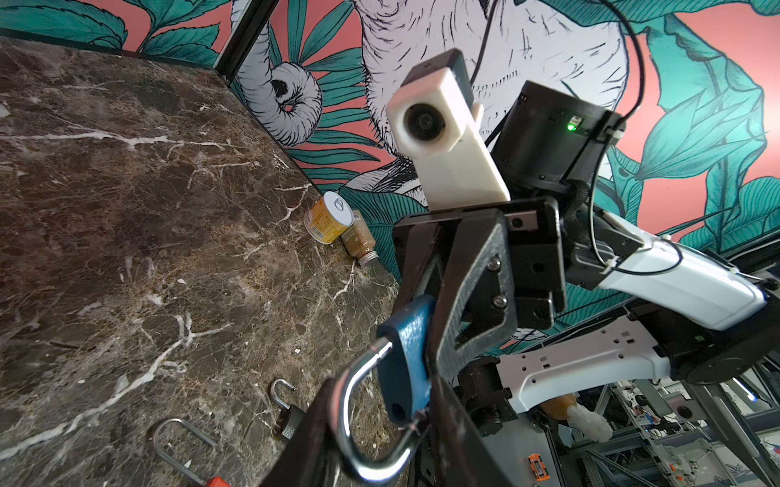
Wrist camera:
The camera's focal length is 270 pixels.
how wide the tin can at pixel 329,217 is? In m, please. 0.090 metres
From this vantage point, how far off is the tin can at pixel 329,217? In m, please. 0.496 metres
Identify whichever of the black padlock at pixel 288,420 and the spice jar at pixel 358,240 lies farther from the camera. The spice jar
